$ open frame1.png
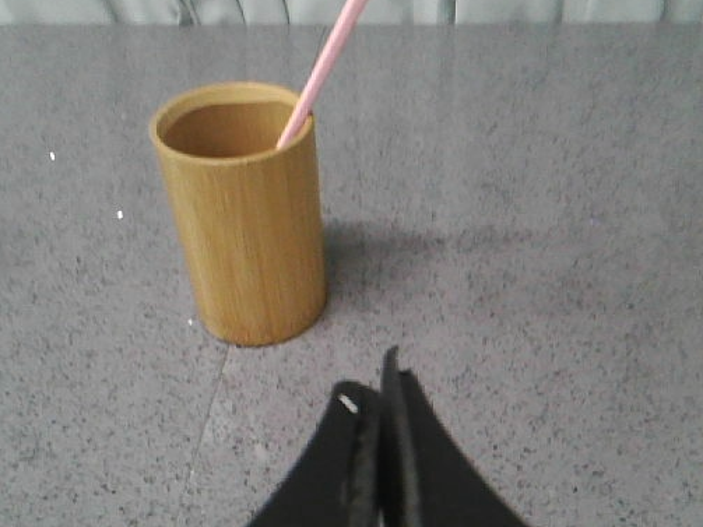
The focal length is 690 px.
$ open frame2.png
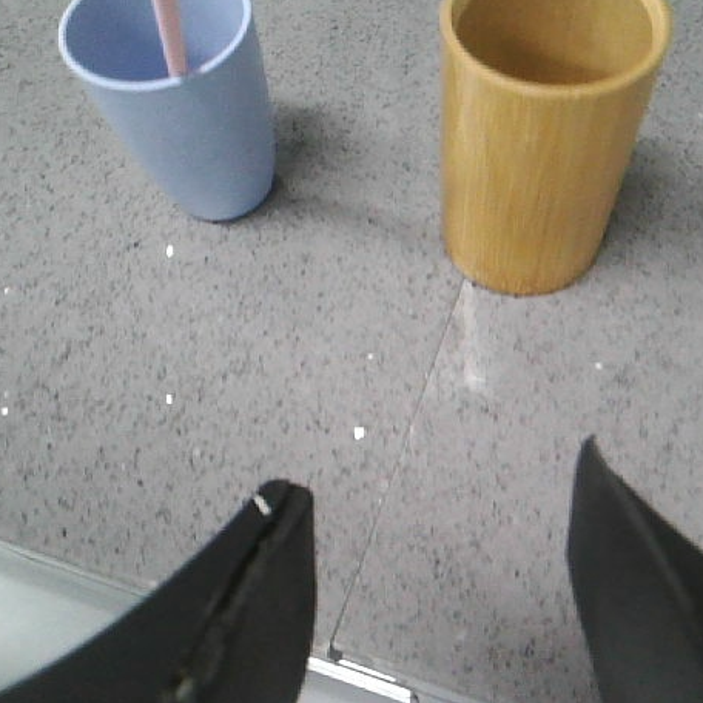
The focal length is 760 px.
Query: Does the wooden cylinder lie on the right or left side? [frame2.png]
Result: Right
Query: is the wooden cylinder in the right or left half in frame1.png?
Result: Left
